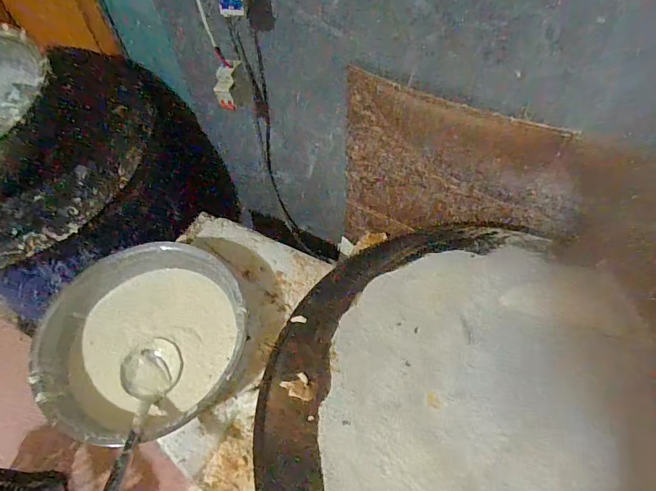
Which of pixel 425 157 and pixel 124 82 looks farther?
pixel 124 82

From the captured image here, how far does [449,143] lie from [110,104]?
26.91 inches

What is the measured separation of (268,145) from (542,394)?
0.750 metres

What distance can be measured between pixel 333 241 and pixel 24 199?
695 mm

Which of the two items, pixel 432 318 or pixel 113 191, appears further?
pixel 113 191

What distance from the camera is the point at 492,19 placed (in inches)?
20.44

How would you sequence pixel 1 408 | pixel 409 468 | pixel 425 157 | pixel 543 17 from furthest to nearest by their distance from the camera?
pixel 1 408, pixel 425 157, pixel 543 17, pixel 409 468

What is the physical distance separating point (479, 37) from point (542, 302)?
34.4cm

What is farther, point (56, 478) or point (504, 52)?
point (56, 478)

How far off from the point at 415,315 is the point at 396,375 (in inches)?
3.24

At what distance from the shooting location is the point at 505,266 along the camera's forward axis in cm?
57.0

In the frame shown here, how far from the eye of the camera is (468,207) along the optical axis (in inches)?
29.66

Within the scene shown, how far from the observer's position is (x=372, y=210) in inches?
36.89

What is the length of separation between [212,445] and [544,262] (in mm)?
618

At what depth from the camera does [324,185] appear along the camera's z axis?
987mm

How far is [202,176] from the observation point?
1.072m

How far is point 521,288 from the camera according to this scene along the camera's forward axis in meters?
0.548

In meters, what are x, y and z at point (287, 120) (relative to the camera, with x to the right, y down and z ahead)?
(-0.088, -0.265, 0.882)

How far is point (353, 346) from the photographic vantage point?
52.0 centimetres

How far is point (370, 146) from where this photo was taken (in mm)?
776

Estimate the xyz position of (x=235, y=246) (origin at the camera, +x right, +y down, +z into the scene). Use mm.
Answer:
(-211, 3, 932)

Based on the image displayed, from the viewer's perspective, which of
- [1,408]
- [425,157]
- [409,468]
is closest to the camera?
[409,468]

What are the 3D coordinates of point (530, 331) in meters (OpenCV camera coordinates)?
(0.243, 0.104, 0.515)
